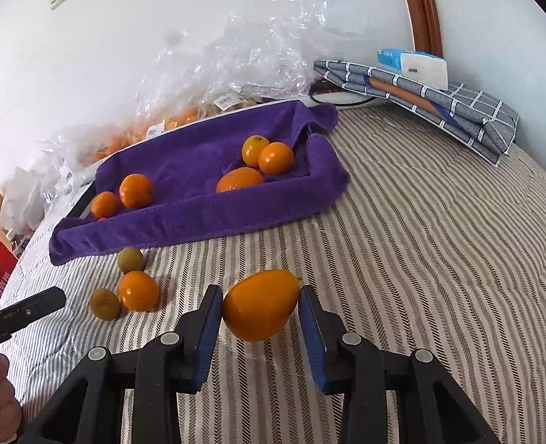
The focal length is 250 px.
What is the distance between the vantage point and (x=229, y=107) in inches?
15.51

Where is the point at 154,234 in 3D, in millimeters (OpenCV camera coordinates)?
(-107, 11, 206)

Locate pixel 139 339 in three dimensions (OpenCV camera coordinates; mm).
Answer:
(-96, 85, 146)

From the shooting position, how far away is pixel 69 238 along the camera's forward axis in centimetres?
22.5

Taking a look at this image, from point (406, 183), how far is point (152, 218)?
0.760 ft

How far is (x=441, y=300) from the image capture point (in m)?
0.122

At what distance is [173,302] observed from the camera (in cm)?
16.8

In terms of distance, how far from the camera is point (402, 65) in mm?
292

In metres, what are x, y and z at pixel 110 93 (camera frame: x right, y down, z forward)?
(-0.383, -0.314, 0.438)

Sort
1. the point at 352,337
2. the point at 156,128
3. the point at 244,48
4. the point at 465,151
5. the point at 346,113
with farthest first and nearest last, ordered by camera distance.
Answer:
1. the point at 156,128
2. the point at 244,48
3. the point at 346,113
4. the point at 465,151
5. the point at 352,337

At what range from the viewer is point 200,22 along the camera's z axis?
378 millimetres

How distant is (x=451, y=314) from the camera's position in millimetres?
114

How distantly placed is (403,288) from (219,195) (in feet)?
0.482

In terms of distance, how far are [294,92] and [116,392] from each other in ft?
1.281

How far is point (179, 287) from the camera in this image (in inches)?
6.95

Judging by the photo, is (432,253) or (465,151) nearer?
(432,253)

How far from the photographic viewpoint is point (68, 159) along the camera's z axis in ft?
1.127

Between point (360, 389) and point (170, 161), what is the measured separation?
36.7cm

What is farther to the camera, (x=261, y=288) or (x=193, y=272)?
(x=193, y=272)

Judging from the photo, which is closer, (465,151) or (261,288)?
(261,288)

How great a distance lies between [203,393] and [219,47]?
0.535 m

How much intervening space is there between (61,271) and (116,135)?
380mm

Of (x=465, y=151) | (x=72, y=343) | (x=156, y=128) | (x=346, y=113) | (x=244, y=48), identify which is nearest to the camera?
(x=72, y=343)
